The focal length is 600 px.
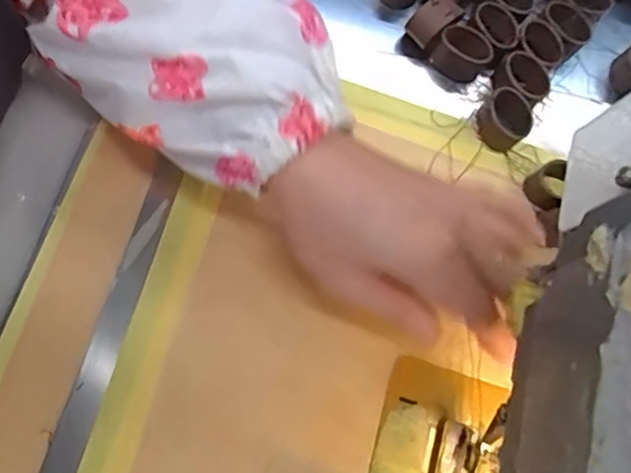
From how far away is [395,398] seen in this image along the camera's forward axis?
1.038 feet

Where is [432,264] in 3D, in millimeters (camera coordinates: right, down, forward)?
(46, 11, 251)

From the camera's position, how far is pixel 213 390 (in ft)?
0.984

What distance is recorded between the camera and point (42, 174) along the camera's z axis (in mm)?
311

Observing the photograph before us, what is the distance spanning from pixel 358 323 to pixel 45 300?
16.3 cm

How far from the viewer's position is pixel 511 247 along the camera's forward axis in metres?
0.277

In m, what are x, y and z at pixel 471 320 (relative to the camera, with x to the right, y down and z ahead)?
(0.067, 0.037, 0.274)

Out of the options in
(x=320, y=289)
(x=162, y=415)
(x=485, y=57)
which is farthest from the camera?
(x=485, y=57)

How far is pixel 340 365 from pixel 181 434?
8.8 centimetres

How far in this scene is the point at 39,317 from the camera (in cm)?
28.7

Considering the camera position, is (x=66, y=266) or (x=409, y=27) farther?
(x=409, y=27)

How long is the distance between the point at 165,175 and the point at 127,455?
5.76 inches

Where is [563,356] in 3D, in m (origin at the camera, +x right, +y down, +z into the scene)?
(0.069, 0.034, 0.181)

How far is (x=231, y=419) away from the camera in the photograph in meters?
0.298

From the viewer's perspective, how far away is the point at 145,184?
1.041ft

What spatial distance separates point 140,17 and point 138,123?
4.7 cm

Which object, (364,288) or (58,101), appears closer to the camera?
(364,288)

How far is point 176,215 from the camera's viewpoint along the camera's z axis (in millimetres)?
315

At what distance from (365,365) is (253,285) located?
2.81 inches

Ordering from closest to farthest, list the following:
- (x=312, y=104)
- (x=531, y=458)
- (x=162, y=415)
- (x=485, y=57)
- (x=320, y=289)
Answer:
(x=531, y=458) < (x=312, y=104) < (x=162, y=415) < (x=320, y=289) < (x=485, y=57)

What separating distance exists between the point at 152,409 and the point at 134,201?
109 mm

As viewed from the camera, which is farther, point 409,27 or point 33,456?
point 409,27

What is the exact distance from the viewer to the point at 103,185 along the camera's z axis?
0.312 meters
